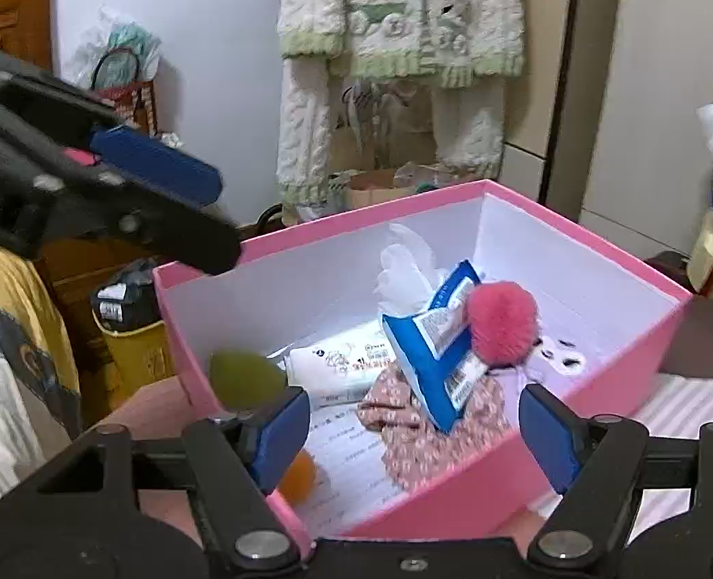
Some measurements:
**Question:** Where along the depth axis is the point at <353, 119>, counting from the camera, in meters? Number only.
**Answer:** 1.581

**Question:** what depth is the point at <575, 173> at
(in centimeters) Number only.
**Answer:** 117.7

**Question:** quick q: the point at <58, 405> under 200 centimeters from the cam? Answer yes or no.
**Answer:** Yes.

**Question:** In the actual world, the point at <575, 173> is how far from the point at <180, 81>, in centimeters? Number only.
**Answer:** 116.1

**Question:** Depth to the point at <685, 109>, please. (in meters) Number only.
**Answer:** 0.777

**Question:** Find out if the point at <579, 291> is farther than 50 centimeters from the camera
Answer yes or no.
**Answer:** No.

